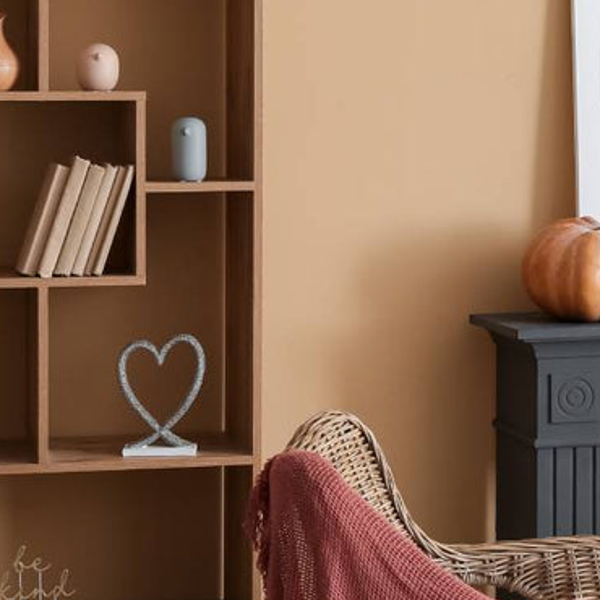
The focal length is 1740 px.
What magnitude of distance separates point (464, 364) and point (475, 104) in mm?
545

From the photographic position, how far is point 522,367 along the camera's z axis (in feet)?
11.2

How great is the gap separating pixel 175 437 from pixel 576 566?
2.91 ft

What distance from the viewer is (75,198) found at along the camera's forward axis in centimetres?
325

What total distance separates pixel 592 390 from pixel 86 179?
3.44 ft

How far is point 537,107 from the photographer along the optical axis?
143 inches

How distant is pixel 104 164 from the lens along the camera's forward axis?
3.41m

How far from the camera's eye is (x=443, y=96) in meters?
3.61

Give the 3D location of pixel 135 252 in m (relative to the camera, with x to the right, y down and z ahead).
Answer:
(-0.31, -0.09, 3.29)

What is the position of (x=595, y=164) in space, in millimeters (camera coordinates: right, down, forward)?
(616, -282, 3598)

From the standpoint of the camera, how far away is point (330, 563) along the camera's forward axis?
2.58 metres

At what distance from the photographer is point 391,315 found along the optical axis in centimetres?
362

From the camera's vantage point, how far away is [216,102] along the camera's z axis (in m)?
3.54

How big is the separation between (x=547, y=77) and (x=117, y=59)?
91 centimetres

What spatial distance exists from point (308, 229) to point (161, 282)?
0.32 metres

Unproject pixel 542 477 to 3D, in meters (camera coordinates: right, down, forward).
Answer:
(0.47, 0.34, 3.36)

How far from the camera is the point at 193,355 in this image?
3.59 meters

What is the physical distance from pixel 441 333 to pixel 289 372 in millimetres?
332
